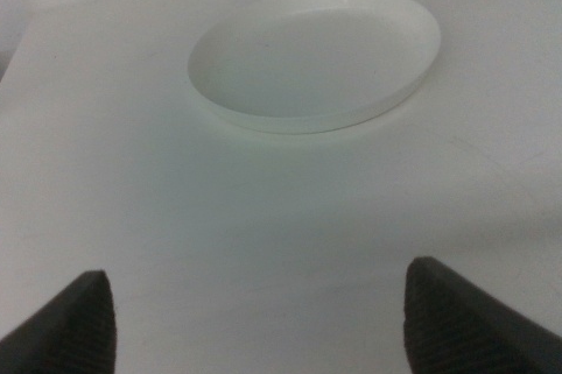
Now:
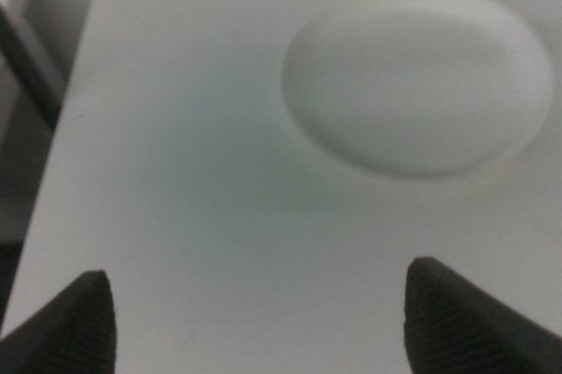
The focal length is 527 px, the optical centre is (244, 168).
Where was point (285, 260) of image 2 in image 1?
[193, 207]
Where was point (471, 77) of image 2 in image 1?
[361, 44]
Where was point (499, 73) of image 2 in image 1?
[385, 37]
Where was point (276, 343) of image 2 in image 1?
[185, 278]
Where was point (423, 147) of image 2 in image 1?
[323, 98]
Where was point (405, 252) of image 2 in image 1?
[312, 179]
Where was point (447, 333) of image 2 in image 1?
on the gripper
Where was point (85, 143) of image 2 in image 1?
out of view
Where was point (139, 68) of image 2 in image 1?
[54, 89]
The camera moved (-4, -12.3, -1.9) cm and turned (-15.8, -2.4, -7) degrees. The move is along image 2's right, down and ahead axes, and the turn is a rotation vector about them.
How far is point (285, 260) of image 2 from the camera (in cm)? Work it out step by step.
Match in image 1: (193, 207)
Lens distortion: small
Without the rotation = (193, 207) rotated by (15.8, 2.4, 7) degrees = (219, 55)
Shift in y = 55 - 260 = -205 px
Pixels from centre = 55 - 168 = -113 px
Depth = (focal length * move down - pixels from centre * move ahead) / shift = (527 * (-12.3) - (-113) * (-1.9)) / (-205) = (-6482.1 - 214.7) / (-205) = -6696.8 / (-205) = 32.7 cm
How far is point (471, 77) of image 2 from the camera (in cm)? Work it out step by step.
Match in image 1: (361, 44)
Lens distortion: small
Without the rotation = (361, 44) rotated by (15.8, 2.4, 7) degrees = (424, -107)
Shift in y = -107 - 77 = -184 px
Pixels from centre = -107 - 168 = -275 px
Depth = (focal length * move down - pixels from centre * move ahead) / shift = (527 * (-12.3) - (-275) * (-1.9)) / (-184) = (-6482.1 - 522.5) / (-184) = -7004.6 / (-184) = 38.1 cm
